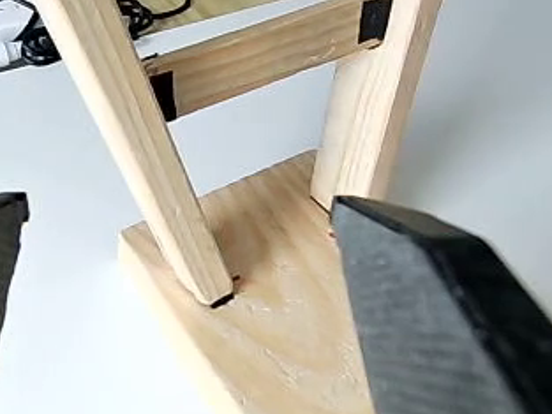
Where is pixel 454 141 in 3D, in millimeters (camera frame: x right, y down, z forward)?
(126, -48, 415)

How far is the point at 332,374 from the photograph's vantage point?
0.242m

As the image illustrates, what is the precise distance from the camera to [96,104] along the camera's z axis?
0.573ft

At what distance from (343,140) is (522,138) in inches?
8.00

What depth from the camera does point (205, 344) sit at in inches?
9.57

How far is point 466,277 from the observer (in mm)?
69

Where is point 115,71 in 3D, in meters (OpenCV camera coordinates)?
(-0.053, -0.045, 0.169)

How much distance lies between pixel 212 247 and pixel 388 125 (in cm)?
10.0

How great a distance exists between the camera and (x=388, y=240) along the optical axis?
0.082m

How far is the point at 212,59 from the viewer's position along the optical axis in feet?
0.662

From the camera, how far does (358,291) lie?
0.306ft

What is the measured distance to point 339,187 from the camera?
0.295 m

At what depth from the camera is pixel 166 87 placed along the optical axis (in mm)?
197

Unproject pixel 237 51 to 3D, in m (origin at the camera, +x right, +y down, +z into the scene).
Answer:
(-0.015, -0.060, 0.206)

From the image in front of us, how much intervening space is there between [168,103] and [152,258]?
0.335 feet

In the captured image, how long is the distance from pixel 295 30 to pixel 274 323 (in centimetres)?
13.1

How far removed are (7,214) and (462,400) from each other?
72mm
